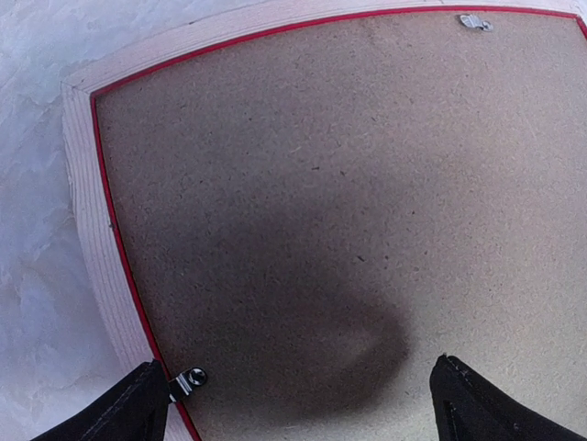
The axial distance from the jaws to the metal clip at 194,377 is 8 millimetres.
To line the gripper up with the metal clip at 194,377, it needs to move 38 millimetres left.
